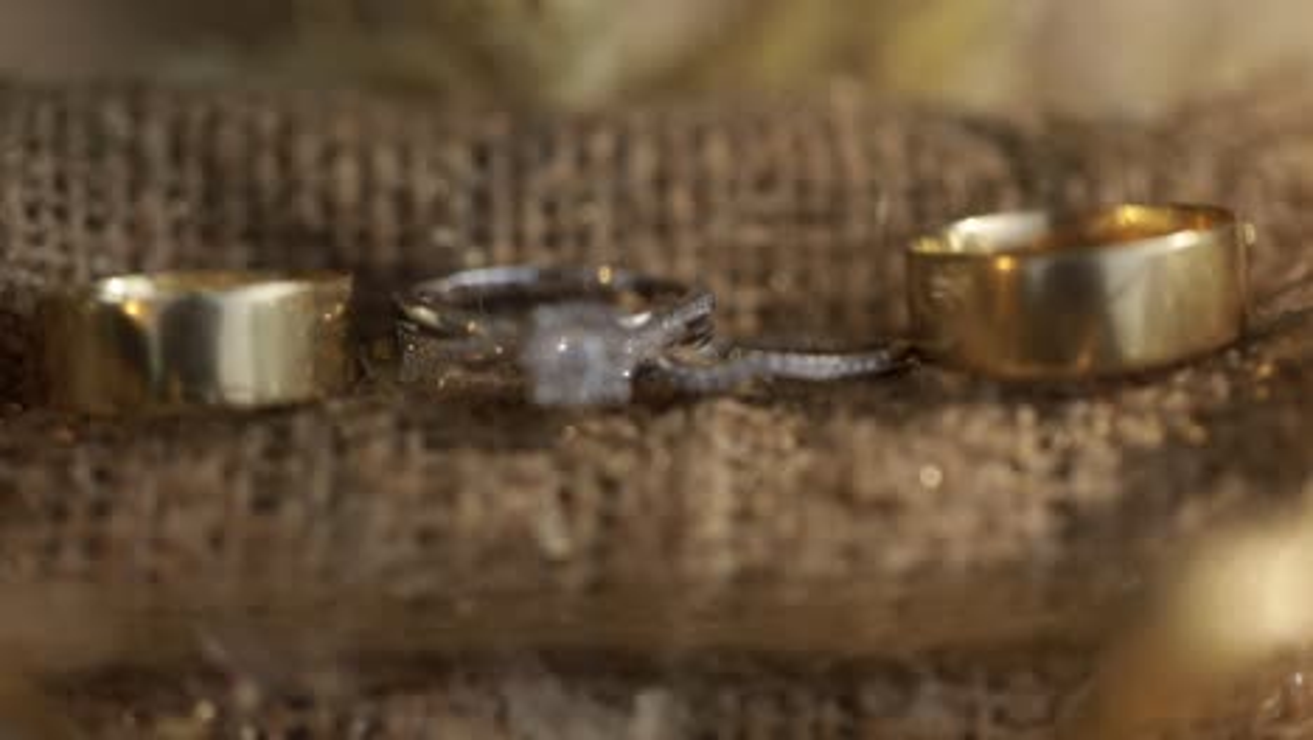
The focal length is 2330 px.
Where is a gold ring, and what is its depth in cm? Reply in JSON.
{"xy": [1081, 290], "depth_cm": 13.8}
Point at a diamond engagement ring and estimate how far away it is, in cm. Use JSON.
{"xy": [554, 326], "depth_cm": 14.3}
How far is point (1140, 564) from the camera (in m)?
0.135
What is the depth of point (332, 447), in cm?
13.8
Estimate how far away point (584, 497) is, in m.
0.135
